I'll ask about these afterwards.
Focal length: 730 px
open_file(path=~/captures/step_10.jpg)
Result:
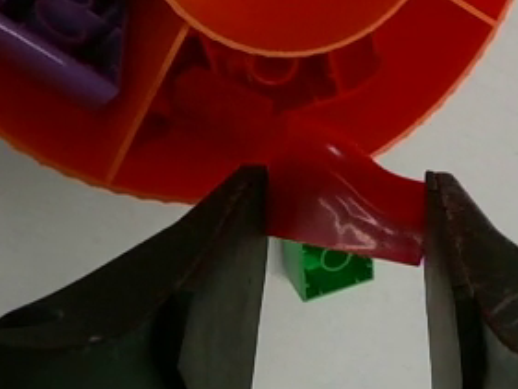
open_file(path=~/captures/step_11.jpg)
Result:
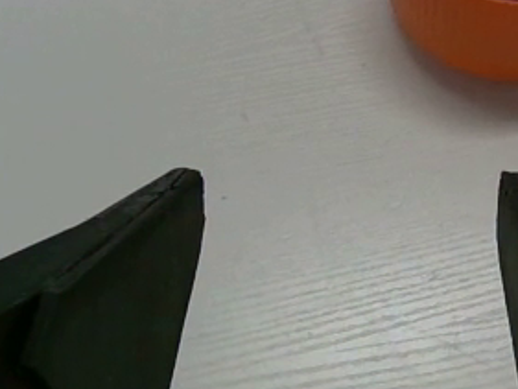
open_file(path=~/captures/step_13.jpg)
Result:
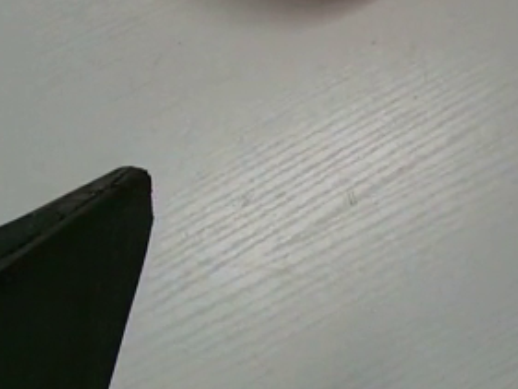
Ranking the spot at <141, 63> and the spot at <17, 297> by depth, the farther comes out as the spot at <141, 63>.
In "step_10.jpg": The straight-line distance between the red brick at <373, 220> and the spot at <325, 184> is 1.1 cm.
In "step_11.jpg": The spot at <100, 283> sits 10.3 cm from the camera.
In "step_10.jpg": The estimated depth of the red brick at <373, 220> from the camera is 14.0 cm.
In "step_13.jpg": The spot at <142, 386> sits 32.9 cm from the camera.
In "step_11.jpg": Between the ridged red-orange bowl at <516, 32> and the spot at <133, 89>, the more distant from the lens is the spot at <133, 89>.
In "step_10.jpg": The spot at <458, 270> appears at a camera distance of 9.1 cm.
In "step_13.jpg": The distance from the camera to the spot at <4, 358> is 10.3 cm.
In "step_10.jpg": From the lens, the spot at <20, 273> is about 27.6 cm away.
